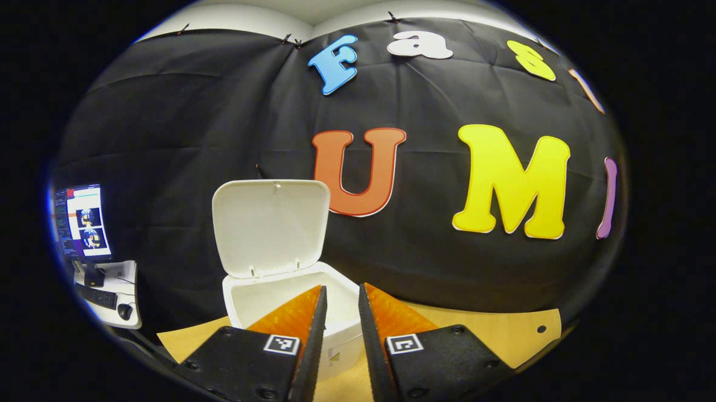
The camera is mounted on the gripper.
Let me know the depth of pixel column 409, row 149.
Somewhere near 48.2 centimetres.

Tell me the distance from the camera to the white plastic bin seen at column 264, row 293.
The white plastic bin seen at column 264, row 293 sits about 26.2 centimetres away.

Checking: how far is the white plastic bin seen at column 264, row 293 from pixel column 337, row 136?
Somewhere around 52.9 centimetres.

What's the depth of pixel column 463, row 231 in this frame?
41.8 centimetres.

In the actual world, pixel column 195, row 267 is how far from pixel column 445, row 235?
Just about 95.6 centimetres.

